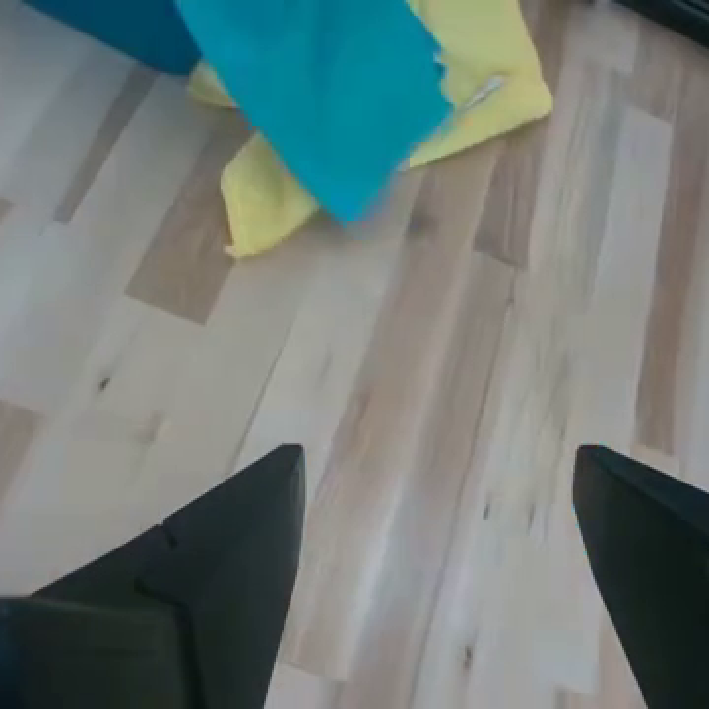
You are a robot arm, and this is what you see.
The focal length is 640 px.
Which way across the photo must the yellow towel located at x=499, y=95 be dragged so that it reaches the teal towel located at x=327, y=67? Select right or left.
(A) left (B) right
-> (A)
Would the fingertips undershoot the level of the teal towel located at x=327, y=67 were the gripper moved 20 cm forward along its axis?
(A) Yes (B) No
-> (A)
